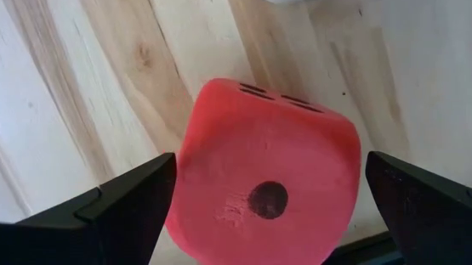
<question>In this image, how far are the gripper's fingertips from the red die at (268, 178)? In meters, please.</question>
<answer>The gap is 0.007 meters.</answer>
